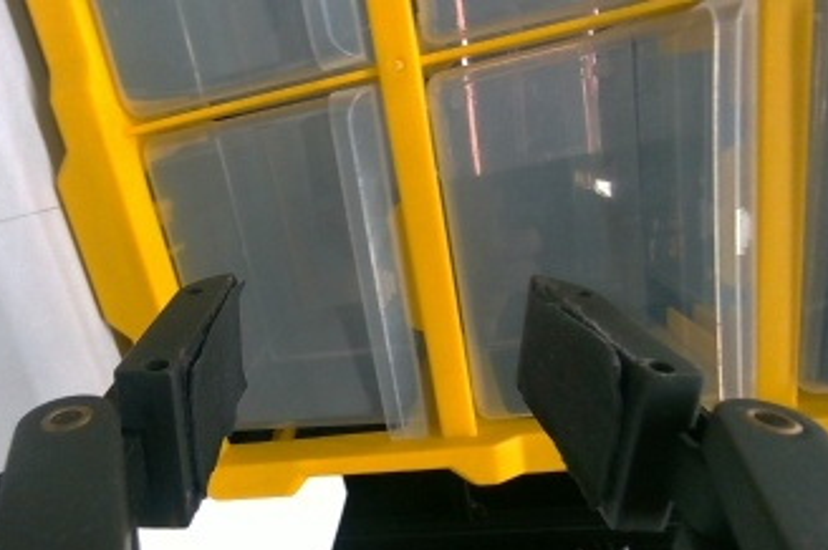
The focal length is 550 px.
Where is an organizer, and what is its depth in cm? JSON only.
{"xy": [273, 182], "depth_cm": 17.6}
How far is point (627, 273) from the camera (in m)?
0.164
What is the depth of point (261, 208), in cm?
18.0
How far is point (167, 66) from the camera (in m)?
0.168
